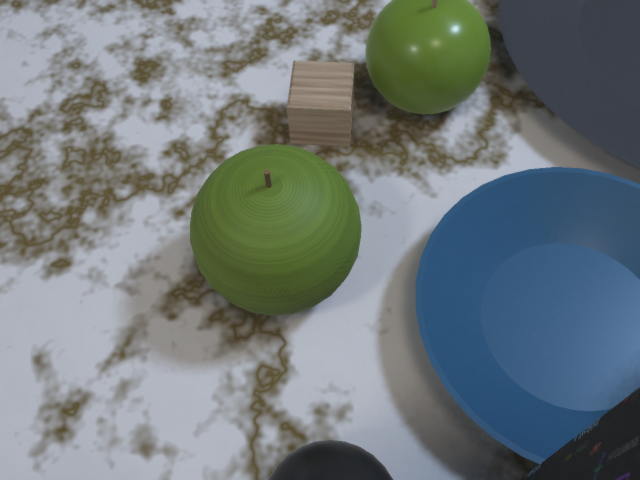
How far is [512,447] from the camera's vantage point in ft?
0.92

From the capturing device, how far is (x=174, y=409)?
31.6 cm

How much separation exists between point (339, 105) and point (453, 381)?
15.8cm

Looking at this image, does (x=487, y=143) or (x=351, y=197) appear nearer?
(x=351, y=197)

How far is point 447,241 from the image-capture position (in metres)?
0.33

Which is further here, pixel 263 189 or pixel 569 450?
pixel 263 189

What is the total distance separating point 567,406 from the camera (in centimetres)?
30.8

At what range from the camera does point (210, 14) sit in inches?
17.65

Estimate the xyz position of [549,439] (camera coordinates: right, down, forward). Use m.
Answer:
(0.100, 0.087, 0.289)

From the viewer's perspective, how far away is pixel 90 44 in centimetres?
43.7

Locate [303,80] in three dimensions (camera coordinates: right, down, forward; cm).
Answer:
(-0.9, -8.9, 37.0)

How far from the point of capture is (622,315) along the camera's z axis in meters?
0.33

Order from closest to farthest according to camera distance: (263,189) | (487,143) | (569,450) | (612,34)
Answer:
(569,450), (263,189), (487,143), (612,34)

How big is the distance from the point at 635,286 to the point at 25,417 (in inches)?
12.06

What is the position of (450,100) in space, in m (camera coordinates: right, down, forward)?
(0.072, -0.077, 0.368)

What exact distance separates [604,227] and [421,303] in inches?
4.42

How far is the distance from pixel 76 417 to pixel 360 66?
0.859 feet

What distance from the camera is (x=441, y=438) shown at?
30.6 cm

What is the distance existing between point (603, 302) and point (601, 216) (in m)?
0.05

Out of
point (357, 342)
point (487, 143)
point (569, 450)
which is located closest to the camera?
point (569, 450)

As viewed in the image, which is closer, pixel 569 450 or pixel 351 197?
pixel 569 450

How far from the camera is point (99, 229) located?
367 mm

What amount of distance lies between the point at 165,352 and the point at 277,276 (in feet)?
0.28
